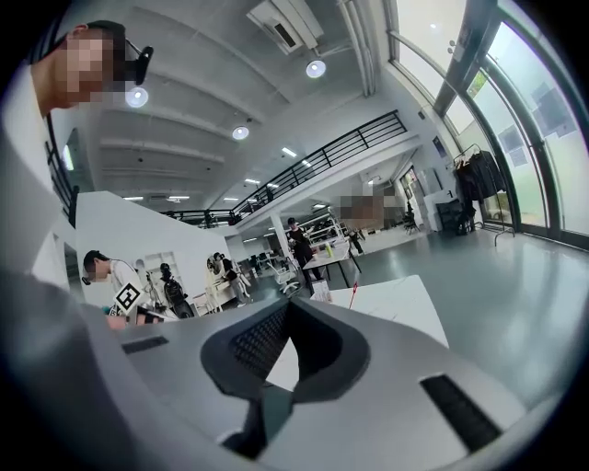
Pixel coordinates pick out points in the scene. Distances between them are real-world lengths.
- line length pixel (190, 276) to pixel (402, 269): 4.77 m
- line length pixel (359, 156) to pixel (382, 121): 1.45 m
- line length pixel (172, 237) to pixel (190, 215): 2.45 m
